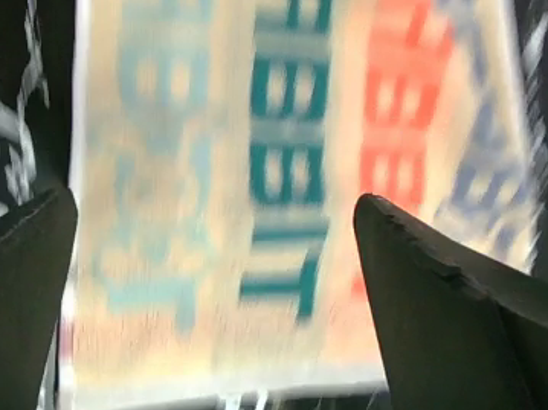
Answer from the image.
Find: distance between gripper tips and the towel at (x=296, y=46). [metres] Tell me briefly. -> Approximately 0.148 metres.
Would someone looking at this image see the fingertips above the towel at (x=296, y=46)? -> No.
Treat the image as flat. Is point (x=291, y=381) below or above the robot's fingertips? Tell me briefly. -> Point (x=291, y=381) appears below the robot's fingertips in the image.
